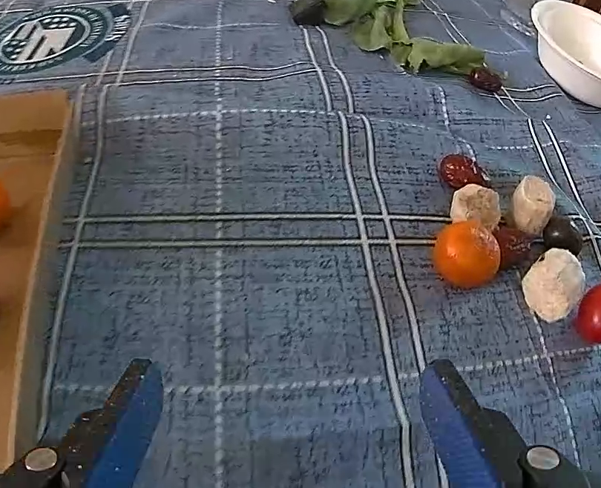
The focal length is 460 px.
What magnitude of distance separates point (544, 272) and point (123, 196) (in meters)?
0.214

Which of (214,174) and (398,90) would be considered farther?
(398,90)

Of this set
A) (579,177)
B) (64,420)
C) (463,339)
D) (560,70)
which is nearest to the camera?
(64,420)

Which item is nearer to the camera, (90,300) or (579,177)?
(90,300)

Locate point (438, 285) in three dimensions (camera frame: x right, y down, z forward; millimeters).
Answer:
(67, 20, 215)

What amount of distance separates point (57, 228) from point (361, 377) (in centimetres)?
15.0

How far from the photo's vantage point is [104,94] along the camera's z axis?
241 mm

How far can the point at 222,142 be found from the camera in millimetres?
248

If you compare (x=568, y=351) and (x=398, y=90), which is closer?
(x=568, y=351)

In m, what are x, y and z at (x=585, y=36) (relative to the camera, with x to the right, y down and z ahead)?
(0.313, -0.227, 0.392)

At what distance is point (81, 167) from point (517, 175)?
0.865ft

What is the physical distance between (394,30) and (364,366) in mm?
315

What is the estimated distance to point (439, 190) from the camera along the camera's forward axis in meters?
0.256

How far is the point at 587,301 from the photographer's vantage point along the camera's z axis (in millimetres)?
198

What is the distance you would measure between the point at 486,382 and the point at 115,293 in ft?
0.554

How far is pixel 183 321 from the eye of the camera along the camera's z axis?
18.5 cm

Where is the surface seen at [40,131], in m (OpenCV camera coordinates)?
(-0.143, -0.062, 0.217)

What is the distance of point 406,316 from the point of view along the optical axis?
201 mm

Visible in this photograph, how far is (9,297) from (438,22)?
17.50 inches

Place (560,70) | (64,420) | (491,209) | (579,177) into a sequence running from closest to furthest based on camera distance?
(64,420), (491,209), (579,177), (560,70)

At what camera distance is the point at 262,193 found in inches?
9.30

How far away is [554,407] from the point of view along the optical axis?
179 mm

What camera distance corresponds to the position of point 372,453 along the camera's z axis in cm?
16.0
